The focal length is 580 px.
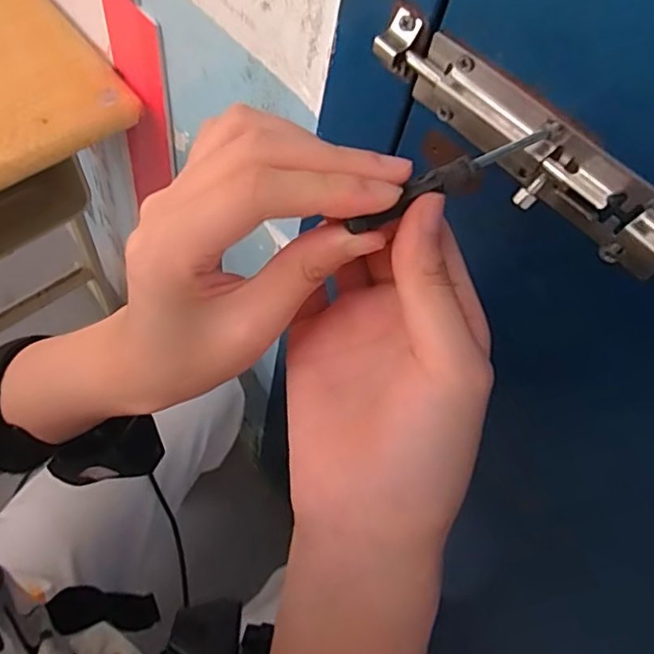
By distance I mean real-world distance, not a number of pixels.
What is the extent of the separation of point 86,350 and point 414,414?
0.158 meters

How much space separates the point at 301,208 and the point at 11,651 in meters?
0.232

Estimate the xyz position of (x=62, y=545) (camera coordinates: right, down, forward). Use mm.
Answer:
(-265, 213, 592)

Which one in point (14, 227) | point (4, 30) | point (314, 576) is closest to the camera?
point (314, 576)

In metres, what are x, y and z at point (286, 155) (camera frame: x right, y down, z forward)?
(-0.013, -0.055, 0.181)

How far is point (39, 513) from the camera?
602 millimetres

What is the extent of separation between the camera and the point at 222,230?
0.580 ft

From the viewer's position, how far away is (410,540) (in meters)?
0.197

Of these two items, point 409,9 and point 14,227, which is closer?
point 409,9

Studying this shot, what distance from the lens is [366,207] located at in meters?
0.180

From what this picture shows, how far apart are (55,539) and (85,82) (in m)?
0.467

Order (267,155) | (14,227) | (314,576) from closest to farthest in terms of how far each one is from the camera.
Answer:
(267,155)
(314,576)
(14,227)

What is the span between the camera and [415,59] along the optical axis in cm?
25.0

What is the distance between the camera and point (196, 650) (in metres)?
0.271

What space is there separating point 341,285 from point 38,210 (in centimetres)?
57.3

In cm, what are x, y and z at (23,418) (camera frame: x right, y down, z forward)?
(-14.7, 4.3, 27.8)

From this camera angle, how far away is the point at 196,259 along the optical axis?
0.181m

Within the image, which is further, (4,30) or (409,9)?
(4,30)

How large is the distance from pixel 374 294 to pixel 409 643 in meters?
0.122

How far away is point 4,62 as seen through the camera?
1.798ft

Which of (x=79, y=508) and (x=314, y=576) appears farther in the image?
(x=79, y=508)

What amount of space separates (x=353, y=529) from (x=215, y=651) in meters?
0.113

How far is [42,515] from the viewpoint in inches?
23.67
